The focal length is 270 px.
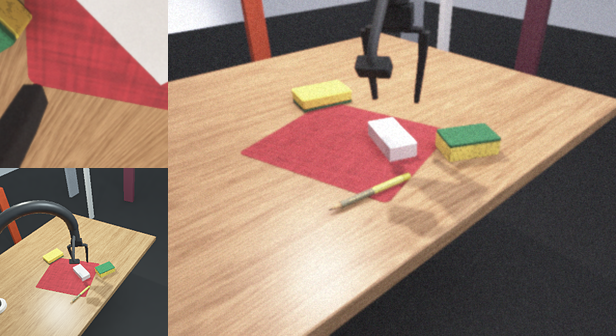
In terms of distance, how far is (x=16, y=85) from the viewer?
24.7cm

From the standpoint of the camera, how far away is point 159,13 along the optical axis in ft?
0.458

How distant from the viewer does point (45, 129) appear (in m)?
0.288

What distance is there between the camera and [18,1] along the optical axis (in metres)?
0.183

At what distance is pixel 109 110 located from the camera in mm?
249

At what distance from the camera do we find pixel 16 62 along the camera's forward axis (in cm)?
22.8

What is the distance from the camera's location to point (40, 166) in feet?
1.127
